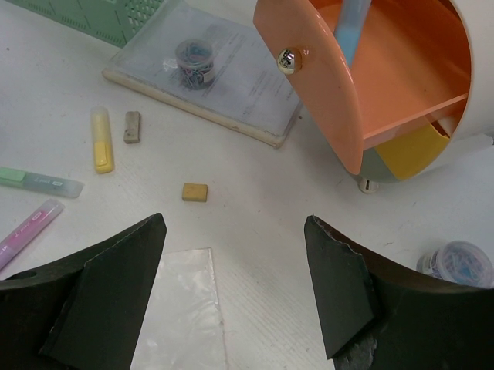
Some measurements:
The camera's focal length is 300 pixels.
In the camera's frame, with x right, y down, z forward, what is the (x, y, z) position of the grey eraser in cm? [-17.6, -11.1, 46.3]
